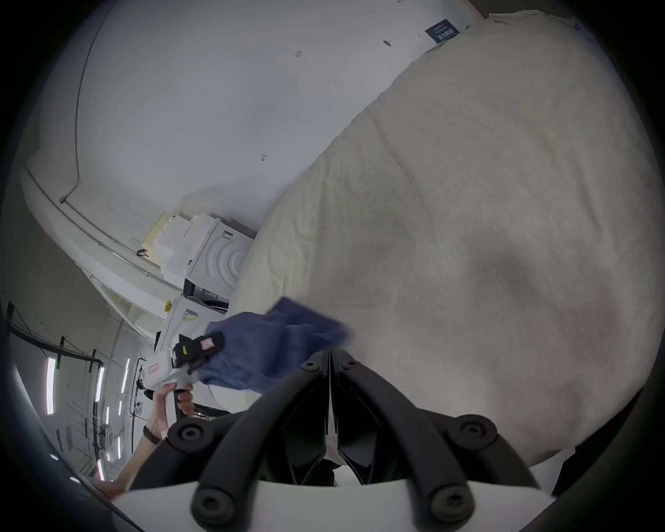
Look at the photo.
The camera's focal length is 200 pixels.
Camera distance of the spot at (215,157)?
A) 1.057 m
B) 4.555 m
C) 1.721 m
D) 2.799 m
A) 1.057 m
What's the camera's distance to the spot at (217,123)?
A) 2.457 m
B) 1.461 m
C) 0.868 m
C) 0.868 m
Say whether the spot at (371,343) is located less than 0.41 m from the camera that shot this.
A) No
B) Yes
B) Yes
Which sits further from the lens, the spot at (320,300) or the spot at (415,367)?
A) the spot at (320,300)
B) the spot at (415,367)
A) the spot at (320,300)
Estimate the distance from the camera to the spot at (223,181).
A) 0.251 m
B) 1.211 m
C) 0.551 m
B) 1.211 m
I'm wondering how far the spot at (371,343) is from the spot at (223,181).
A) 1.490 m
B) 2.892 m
A) 1.490 m
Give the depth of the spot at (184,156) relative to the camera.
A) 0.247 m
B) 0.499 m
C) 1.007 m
C) 1.007 m
